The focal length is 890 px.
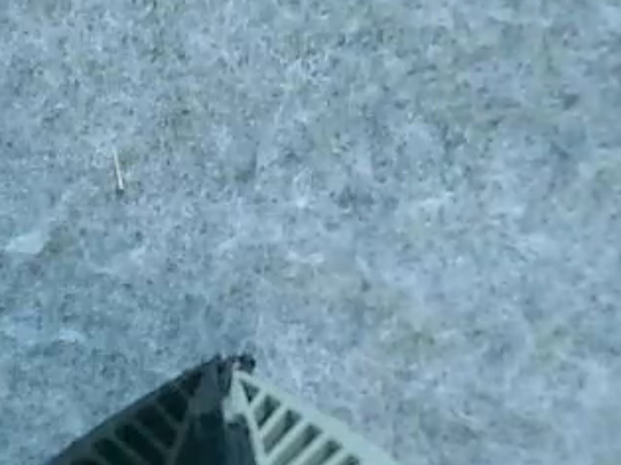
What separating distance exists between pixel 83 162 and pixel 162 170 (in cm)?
1.4

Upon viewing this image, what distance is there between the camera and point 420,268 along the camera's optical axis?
0.438 feet

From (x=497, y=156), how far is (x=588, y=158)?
13 millimetres

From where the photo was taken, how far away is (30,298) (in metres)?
0.142

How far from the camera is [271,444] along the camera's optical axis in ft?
0.364

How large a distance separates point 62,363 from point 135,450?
36 millimetres

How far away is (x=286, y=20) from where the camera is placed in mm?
140

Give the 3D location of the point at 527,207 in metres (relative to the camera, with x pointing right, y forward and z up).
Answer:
(0.031, 0.132, 0.004)

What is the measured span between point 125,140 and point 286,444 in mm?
60

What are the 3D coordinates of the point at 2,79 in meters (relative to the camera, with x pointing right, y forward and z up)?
(-0.051, 0.146, 0.026)

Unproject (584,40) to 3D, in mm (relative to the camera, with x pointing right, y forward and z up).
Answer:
(40, 134, 28)

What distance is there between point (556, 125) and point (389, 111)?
0.024m

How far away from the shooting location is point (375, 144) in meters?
0.136

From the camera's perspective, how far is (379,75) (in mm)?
137

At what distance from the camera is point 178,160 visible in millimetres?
140

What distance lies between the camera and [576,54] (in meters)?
0.134

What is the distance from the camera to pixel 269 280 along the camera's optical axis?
0.448 feet
